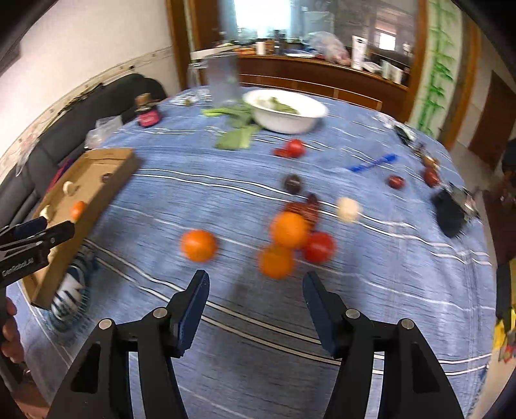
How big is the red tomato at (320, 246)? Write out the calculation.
True size ≈ 3.1 cm
Edges: (313, 263), (327, 233)
Apparent size = √((327 - 313)² + (263 - 233)²) = 33 px
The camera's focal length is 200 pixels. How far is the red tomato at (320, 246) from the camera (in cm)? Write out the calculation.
Distance = focal length · true size / apparent size = 200 · 3.1 / 33 = 18.8 cm
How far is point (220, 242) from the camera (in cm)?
20.5
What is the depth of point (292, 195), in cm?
24.2
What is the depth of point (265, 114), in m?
0.30
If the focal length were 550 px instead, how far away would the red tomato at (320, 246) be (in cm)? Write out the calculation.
Distance = focal length · true size / apparent size = 550 · 3.1 / 33 = 51.7 cm
